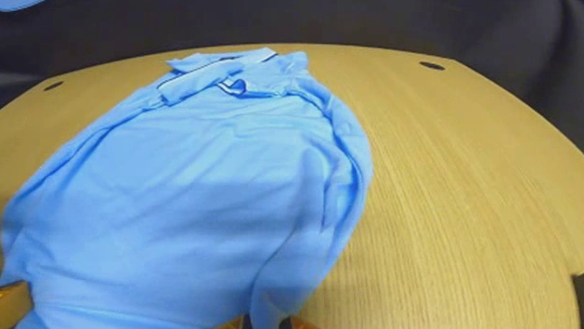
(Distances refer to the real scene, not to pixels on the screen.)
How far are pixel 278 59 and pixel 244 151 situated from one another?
1.031ft

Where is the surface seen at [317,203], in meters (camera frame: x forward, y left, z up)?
(0.204, -0.019, -0.031)

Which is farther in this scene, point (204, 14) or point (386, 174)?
point (204, 14)

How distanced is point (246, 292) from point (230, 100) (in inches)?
10.73

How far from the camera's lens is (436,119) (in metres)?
0.344

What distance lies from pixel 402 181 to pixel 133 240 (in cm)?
22.8

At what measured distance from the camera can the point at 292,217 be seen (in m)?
0.197

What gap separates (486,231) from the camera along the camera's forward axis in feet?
0.641

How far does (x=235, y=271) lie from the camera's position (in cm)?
16.1

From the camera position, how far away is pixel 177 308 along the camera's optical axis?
5.44 inches

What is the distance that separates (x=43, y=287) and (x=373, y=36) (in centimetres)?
81.6

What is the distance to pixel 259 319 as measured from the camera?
127 mm

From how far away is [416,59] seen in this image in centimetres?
62.6

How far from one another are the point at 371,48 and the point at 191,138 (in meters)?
0.589

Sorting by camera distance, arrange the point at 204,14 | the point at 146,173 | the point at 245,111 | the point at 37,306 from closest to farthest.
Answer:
the point at 37,306 < the point at 146,173 < the point at 245,111 < the point at 204,14

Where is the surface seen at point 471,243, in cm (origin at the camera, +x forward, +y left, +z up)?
(18.6, -15.1, -6.2)

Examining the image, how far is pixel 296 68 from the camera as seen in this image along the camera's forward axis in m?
0.448

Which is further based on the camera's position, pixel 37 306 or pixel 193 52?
pixel 193 52

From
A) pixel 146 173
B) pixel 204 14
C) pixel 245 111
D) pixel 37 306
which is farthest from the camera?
pixel 204 14

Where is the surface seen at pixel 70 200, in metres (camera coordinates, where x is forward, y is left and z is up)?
(0.199, 0.206, -0.025)

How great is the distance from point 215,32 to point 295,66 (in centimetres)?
32.1

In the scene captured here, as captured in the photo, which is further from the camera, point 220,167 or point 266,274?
point 220,167

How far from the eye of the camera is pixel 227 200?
20.9cm
